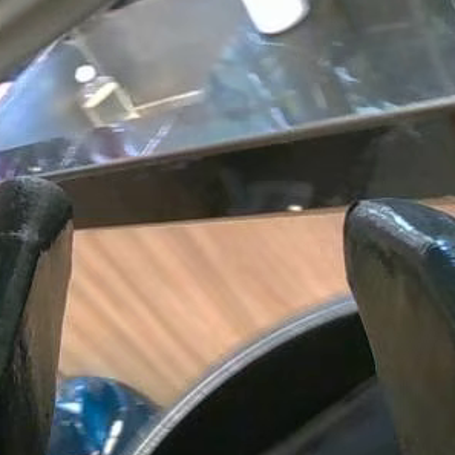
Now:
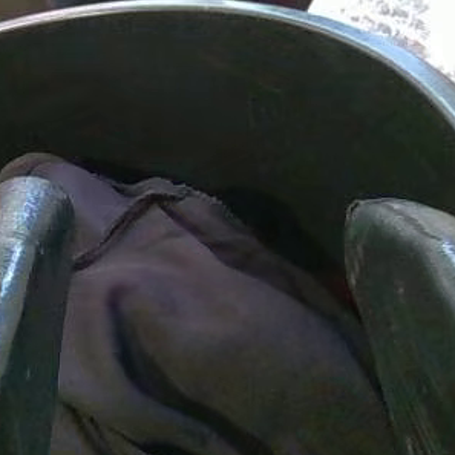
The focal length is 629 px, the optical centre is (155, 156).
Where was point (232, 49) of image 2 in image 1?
out of view
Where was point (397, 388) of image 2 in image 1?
on the gripper
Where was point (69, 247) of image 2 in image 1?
on the gripper
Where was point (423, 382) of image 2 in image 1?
on the gripper
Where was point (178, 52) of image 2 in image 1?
out of view
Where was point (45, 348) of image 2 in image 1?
on the gripper
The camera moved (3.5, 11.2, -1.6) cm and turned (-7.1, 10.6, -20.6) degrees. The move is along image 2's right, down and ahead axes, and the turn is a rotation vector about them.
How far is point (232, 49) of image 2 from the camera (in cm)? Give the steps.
In image 1: out of view, so can't triangulate
Depth ≈ 24.9 cm
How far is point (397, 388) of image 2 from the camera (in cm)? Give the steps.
In image 1: it moves with the camera, so can't triangulate
Depth ≈ 8.5 cm
